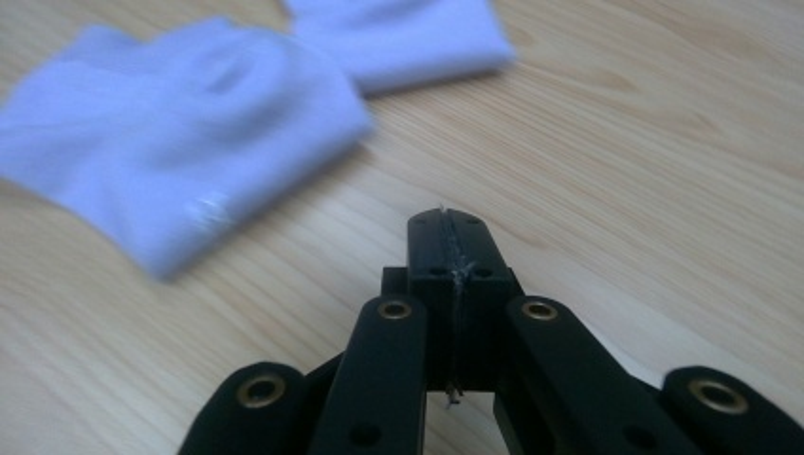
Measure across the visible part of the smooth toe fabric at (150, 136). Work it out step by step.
Actual span ≈ 9.9 cm
Edges: (59, 201), (291, 38)
Apparent span = √((291 − 59)² + (201 − 38)²) = 284 px
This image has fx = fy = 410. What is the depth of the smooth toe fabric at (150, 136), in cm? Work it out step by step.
Depth = focal length × actual span / apparent span = 410 × 9.9 / 284 = 14.3 cm
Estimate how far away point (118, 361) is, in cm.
11.7
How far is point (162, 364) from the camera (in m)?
0.117
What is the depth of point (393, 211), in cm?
14.4
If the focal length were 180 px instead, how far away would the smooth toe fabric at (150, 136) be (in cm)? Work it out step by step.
Depth = focal length × actual span / apparent span = 180 × 9.9 / 284 = 6.3 cm
